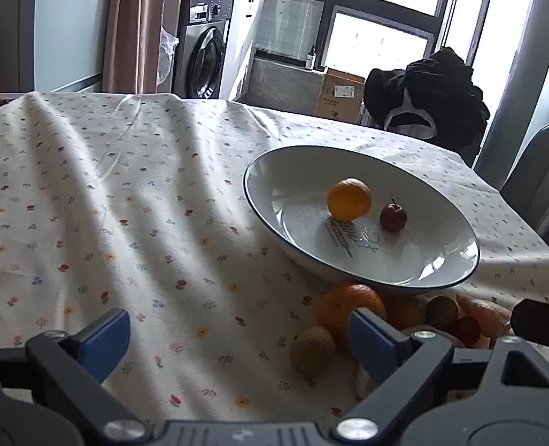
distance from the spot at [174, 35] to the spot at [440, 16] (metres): 1.88
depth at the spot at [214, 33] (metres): 1.83
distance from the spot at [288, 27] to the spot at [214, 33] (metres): 1.08
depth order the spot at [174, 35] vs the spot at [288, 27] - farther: spot at [288, 27]
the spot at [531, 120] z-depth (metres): 1.12
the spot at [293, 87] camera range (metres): 2.72
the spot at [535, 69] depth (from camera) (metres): 1.05
